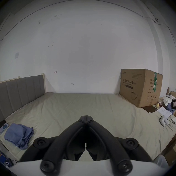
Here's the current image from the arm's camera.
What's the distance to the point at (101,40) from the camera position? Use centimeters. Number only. 98.0
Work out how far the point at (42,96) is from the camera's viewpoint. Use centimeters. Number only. 91.0
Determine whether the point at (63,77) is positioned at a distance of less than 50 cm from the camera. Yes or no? no
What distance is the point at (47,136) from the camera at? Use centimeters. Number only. 28.1
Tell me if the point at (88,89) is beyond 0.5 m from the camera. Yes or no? yes
